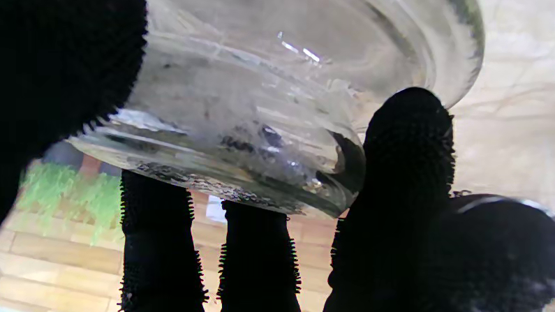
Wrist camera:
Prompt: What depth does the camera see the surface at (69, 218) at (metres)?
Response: Around 0.490m.

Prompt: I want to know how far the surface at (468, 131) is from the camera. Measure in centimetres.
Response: I'd say 19.9cm.

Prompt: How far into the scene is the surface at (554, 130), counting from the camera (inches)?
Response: The depth is 7.1in.

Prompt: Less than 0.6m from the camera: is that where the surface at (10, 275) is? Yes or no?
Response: Yes.

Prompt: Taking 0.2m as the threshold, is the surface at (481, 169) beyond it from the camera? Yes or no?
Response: Yes.

